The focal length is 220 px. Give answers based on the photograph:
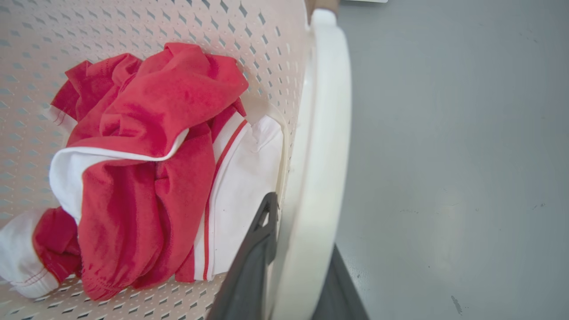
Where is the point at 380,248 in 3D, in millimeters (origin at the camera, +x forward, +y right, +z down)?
(209, 93, 68)

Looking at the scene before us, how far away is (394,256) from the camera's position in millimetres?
205

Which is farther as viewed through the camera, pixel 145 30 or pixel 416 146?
pixel 416 146

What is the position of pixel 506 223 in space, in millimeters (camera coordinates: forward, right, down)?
(188, 201, 42)

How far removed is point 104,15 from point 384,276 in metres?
0.311

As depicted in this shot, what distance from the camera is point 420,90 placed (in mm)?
213

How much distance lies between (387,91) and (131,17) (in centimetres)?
22.4

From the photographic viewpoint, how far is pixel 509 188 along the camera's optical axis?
0.190 meters

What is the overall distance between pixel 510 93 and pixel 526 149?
5.4 centimetres

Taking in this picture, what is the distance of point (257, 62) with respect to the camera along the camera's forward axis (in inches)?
6.12

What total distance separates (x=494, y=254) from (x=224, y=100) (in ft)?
0.860

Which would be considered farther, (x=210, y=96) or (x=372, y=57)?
(x=372, y=57)

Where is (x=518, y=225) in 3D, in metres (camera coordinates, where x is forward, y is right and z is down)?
(0.186, 0.211, 0.043)

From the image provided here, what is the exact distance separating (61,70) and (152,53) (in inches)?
3.19

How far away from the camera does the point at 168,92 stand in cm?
13.9

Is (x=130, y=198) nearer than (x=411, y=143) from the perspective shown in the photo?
Yes

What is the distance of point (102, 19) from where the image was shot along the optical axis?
15.0cm

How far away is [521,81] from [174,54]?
11.94 inches

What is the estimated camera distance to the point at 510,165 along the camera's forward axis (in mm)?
191

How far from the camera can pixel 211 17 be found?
0.141 m

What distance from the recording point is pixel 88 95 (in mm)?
182
